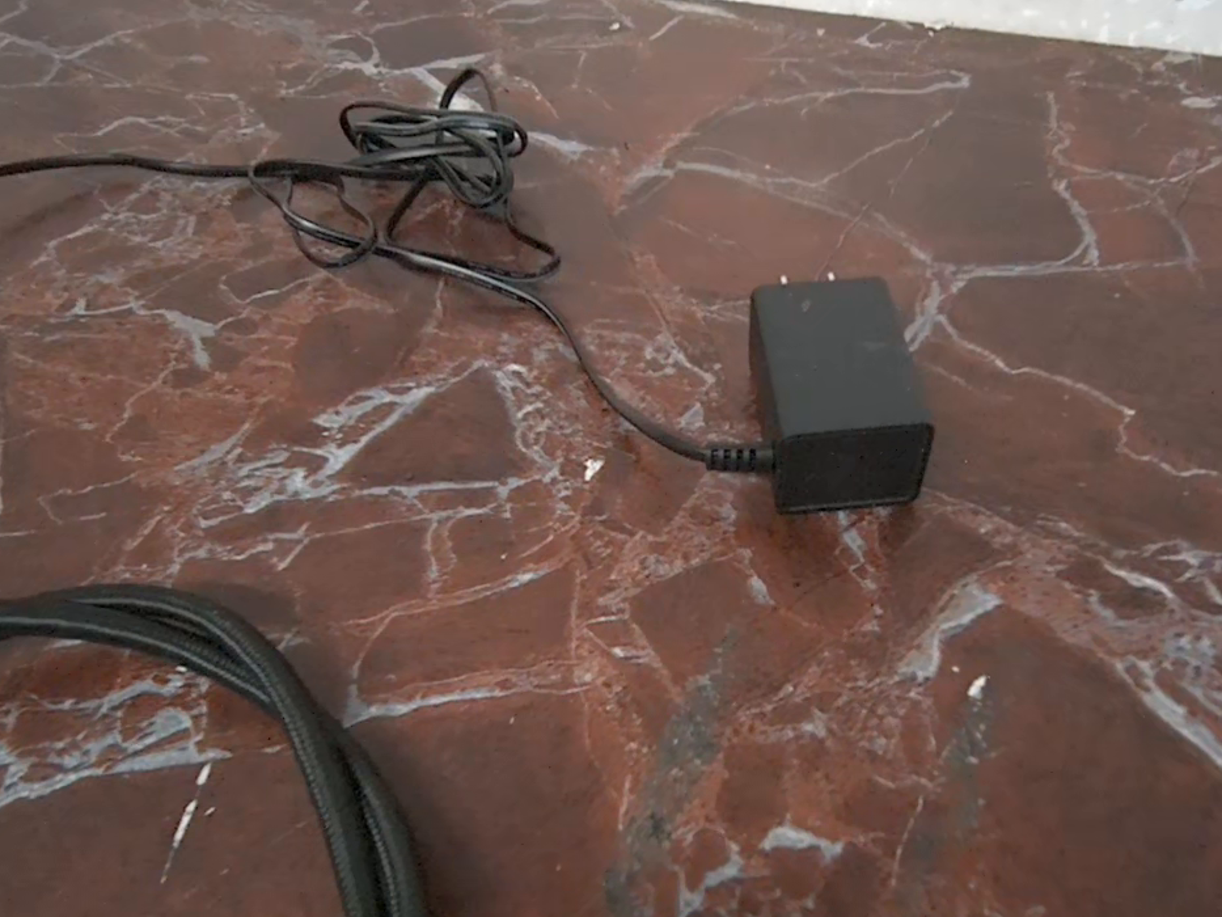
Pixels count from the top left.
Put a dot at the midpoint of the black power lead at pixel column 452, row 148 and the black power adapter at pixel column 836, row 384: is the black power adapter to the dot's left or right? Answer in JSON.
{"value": "right"}
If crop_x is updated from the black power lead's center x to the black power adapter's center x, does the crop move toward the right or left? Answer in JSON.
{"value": "right"}
